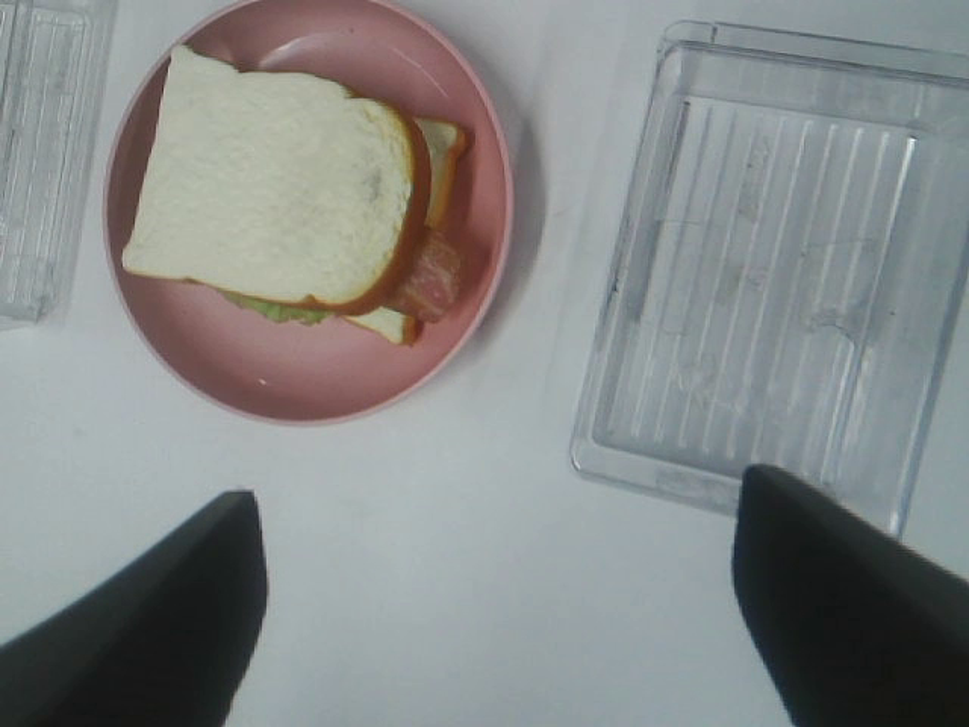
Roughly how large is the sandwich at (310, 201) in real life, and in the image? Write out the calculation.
True size ≈ 13.7 cm
Edge pixels: (148, 162), (442, 234)
Size in pixels = √((442 - 148)² + (234 - 162)²) = 303 px
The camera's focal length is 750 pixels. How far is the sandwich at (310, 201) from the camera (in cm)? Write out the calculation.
Distance = focal length × true size / size in pixels = 750 × 13.7 / 303 = 33.9 cm
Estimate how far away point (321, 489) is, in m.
0.39
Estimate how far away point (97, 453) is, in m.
0.41
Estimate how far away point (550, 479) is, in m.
0.37
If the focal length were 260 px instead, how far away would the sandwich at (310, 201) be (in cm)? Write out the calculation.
Distance = focal length × true size / size in pixels = 260 × 13.7 / 303 = 11.8 cm
